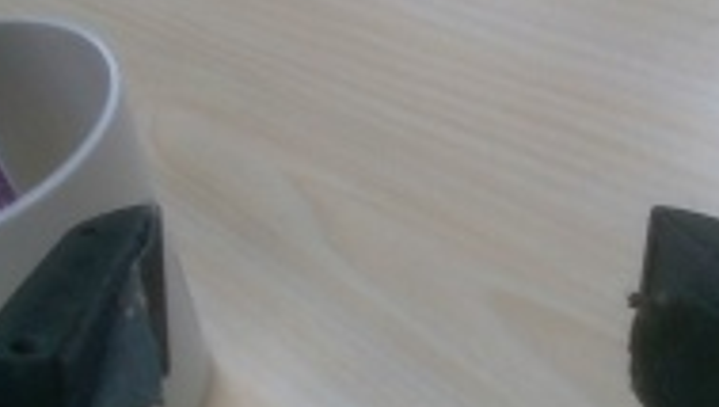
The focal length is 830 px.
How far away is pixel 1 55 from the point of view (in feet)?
0.621

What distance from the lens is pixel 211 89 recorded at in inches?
12.79

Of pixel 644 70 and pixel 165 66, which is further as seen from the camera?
pixel 165 66

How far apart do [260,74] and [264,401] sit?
152 millimetres

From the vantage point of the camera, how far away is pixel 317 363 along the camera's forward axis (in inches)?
9.00

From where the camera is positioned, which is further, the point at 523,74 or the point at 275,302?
the point at 523,74

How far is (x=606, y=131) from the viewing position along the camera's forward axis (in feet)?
0.937

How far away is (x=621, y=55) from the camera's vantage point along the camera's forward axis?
1.034 feet

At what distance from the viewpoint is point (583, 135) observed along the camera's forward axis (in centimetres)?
28.6

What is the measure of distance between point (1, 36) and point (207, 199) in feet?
0.342

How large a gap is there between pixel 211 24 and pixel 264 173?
0.345ft

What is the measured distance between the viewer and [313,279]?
0.250 m

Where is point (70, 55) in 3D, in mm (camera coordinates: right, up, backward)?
(-66, 34, -187)

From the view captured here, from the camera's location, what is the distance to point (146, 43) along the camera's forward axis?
354 mm

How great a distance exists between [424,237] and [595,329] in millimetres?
58

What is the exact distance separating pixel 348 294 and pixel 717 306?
0.166 meters

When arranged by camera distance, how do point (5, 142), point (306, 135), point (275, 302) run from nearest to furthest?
1. point (5, 142)
2. point (275, 302)
3. point (306, 135)

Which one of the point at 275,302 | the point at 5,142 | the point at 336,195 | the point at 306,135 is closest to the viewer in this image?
the point at 5,142

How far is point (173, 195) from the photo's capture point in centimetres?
28.3

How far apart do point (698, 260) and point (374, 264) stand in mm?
167

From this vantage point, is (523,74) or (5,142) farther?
(523,74)

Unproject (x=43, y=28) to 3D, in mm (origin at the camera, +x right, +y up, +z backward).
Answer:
(-72, 40, -185)

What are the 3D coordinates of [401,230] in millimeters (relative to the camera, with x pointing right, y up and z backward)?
(13, -8, -262)
